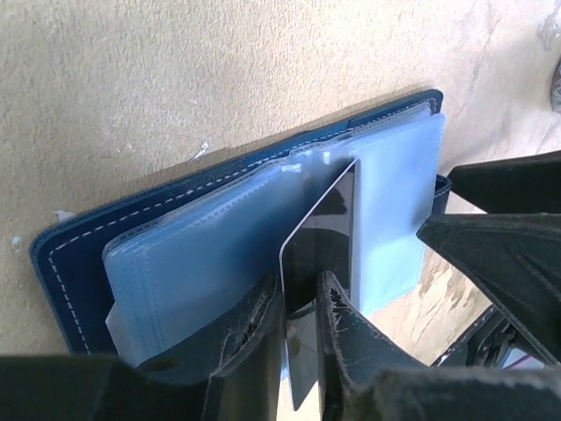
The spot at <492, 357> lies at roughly 39.3 centimeters from the camera.
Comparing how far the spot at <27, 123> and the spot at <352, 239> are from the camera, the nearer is the spot at <27, 123>.
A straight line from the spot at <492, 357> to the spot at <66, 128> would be 41.7 centimeters long.
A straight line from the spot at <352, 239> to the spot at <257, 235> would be 4.6 centimeters long.
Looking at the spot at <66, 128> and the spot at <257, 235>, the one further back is the spot at <257, 235>.
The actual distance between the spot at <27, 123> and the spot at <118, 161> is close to 2.1 centimeters.
